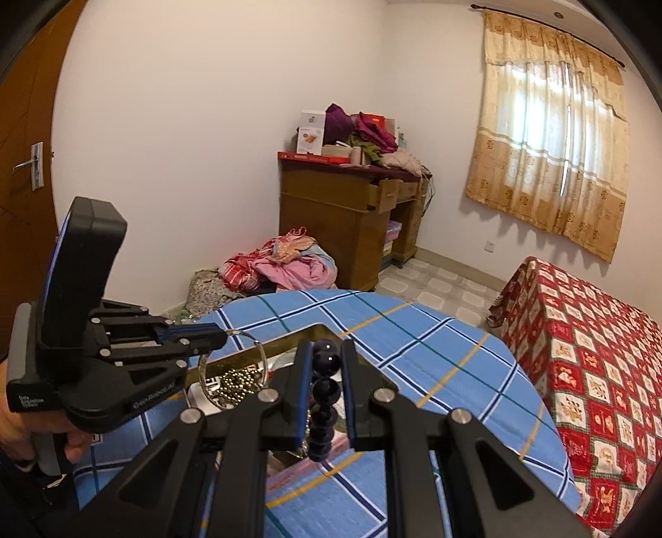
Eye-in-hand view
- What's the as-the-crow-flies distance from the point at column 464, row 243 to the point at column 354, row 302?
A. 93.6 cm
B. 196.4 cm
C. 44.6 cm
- B
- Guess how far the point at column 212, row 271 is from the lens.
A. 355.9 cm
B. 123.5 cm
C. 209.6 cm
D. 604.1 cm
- B
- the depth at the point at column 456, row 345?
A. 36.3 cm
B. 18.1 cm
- A
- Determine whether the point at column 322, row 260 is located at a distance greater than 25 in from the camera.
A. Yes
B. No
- A
